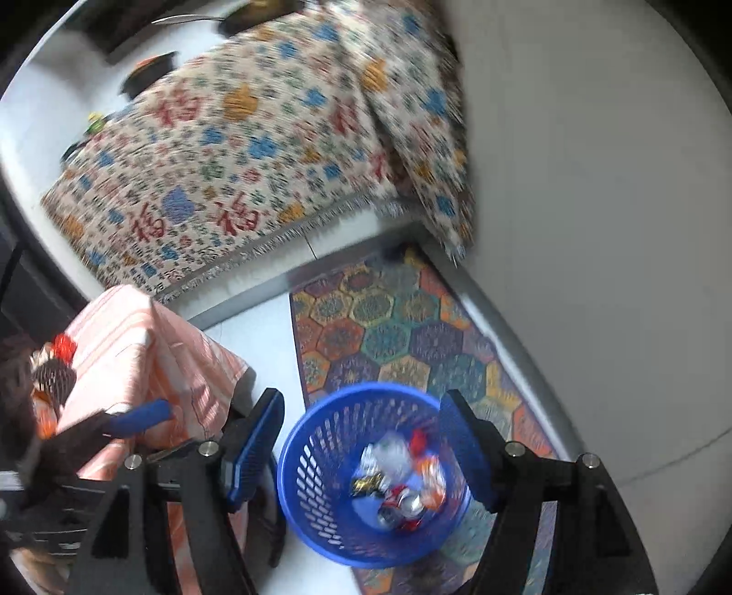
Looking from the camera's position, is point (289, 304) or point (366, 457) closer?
point (366, 457)

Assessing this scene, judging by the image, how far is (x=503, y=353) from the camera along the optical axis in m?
0.608

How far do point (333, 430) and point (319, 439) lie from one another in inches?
1.11

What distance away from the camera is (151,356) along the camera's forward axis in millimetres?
294

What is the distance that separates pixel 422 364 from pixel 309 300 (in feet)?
1.455

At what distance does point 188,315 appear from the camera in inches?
35.19

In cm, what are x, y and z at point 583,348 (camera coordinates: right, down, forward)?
(32.4, 4.7, 31.4)

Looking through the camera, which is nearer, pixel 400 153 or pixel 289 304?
pixel 400 153

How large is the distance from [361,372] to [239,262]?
484 mm

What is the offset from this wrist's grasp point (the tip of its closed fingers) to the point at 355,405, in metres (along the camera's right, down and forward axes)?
(-0.008, 0.097, 0.281)

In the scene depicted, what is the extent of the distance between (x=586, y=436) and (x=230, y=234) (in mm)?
950

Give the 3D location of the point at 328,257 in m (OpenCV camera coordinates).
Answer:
(-0.106, -0.192, 0.910)

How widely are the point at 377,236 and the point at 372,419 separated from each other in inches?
24.63

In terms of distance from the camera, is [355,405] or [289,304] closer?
[355,405]

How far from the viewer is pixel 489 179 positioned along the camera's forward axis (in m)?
0.390

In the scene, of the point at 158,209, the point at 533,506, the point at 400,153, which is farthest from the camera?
the point at 158,209

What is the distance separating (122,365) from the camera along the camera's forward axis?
0.230 meters

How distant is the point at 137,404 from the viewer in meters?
0.222

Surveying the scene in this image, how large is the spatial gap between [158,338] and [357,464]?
41.4cm

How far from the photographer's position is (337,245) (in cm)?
87.3

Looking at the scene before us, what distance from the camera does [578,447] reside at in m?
0.373

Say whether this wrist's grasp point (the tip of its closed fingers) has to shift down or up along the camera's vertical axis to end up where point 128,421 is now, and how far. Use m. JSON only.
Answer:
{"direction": "down", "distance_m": 0.043}

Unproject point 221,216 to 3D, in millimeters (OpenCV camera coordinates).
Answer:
(-378, -271, 662)

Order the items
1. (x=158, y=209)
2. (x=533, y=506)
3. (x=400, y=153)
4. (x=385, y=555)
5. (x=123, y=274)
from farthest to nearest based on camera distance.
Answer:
1. (x=123, y=274)
2. (x=158, y=209)
3. (x=400, y=153)
4. (x=385, y=555)
5. (x=533, y=506)

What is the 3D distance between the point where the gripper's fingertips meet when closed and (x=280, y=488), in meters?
0.286

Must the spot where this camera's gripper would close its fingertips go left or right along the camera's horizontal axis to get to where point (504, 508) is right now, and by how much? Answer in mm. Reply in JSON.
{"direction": "right", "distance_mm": 33}

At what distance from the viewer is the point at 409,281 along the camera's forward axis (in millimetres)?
850
